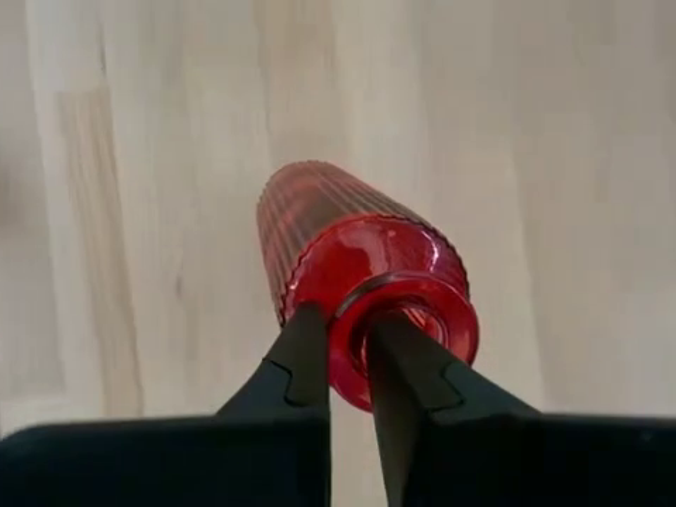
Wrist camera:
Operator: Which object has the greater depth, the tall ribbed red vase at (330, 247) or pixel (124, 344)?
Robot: pixel (124, 344)
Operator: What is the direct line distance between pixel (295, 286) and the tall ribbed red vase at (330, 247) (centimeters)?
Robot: 1.2 cm
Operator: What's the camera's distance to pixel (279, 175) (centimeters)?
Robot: 25.1 cm
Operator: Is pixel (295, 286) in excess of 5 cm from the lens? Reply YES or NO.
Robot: YES
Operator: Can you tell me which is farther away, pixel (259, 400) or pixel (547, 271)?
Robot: pixel (547, 271)
